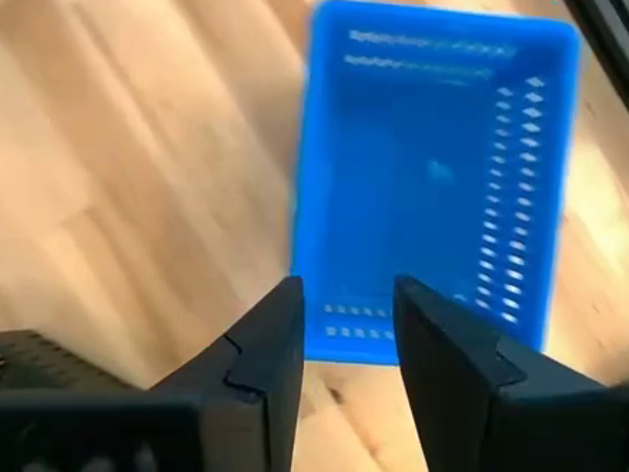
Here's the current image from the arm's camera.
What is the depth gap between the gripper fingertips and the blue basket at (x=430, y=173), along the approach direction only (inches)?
approx. 6.3 inches
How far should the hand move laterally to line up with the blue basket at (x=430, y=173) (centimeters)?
right: 5.9 centimeters
